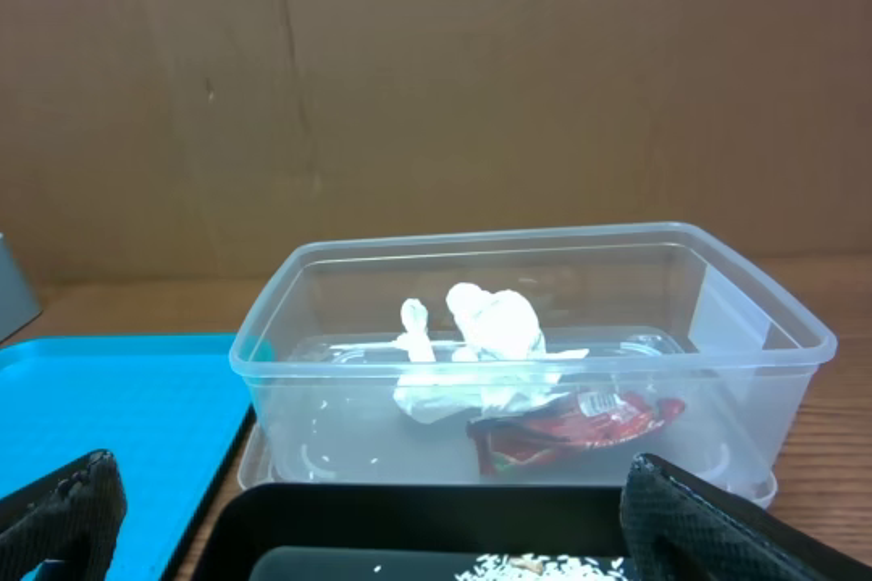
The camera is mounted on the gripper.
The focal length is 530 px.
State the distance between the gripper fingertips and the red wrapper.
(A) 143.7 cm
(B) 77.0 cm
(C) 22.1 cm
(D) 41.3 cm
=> C
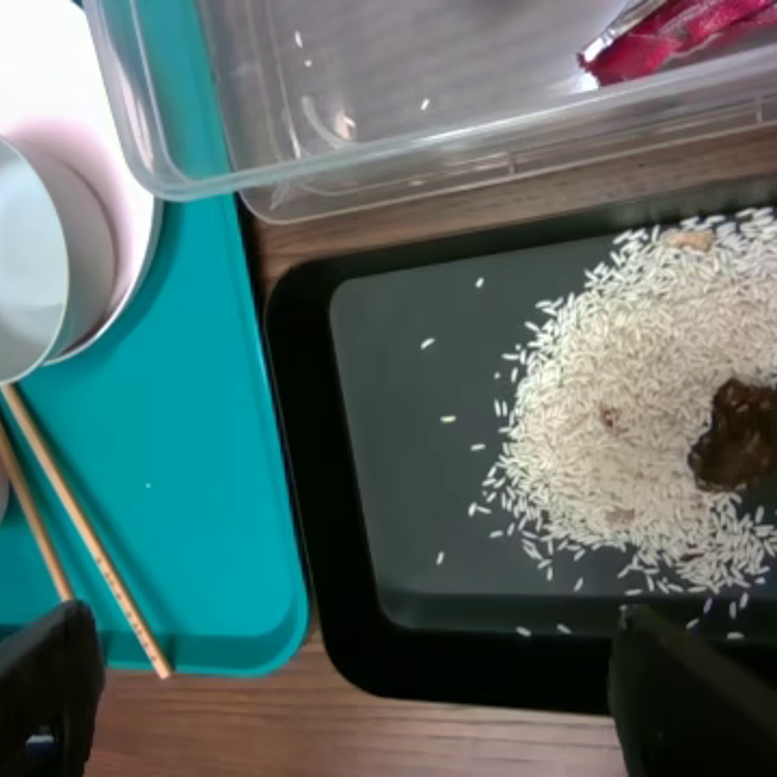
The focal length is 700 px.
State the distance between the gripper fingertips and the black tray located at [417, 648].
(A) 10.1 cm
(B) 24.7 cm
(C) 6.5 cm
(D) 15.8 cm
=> B
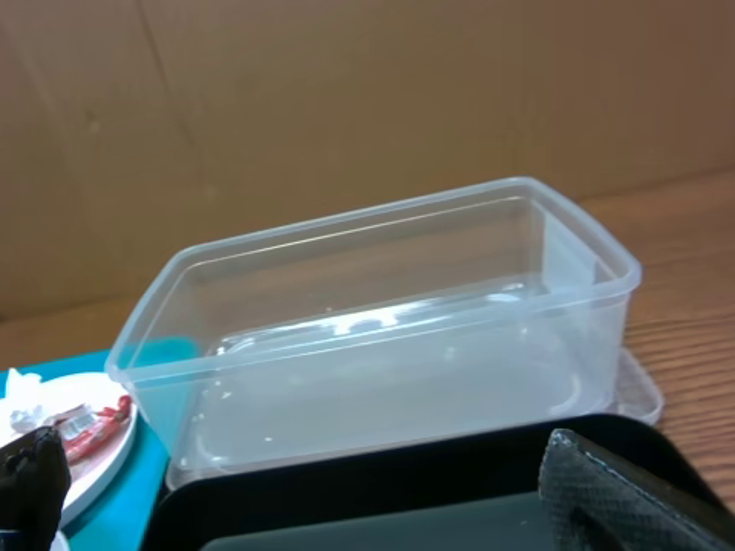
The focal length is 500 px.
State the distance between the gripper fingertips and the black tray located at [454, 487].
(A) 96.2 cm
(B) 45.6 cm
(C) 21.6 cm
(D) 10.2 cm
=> C
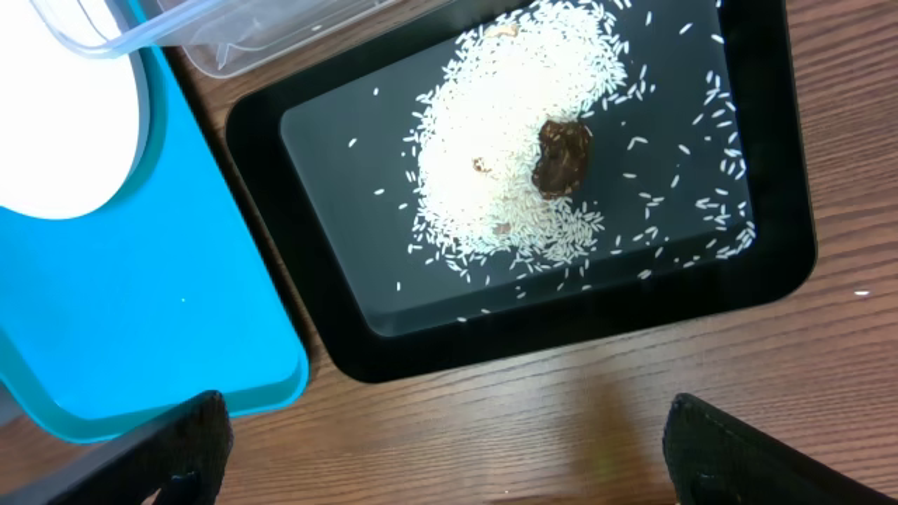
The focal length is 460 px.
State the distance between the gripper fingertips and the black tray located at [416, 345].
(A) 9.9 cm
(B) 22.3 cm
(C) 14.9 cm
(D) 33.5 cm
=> B
